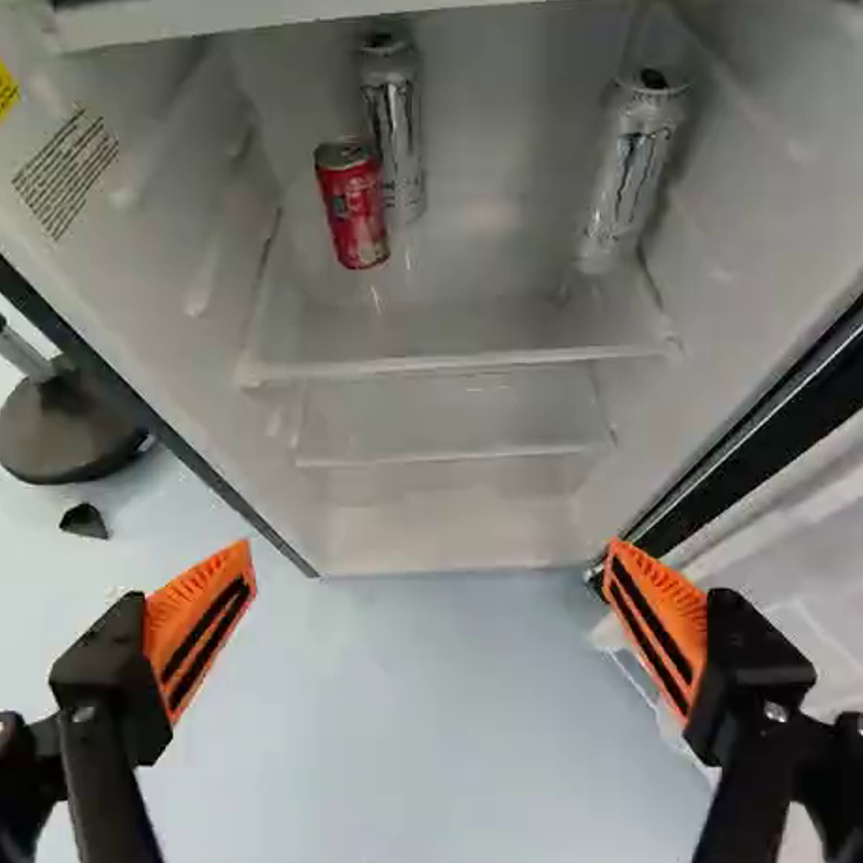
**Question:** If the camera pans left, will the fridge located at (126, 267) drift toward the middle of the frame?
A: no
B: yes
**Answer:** B

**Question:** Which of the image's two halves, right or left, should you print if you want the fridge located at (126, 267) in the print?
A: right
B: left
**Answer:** B

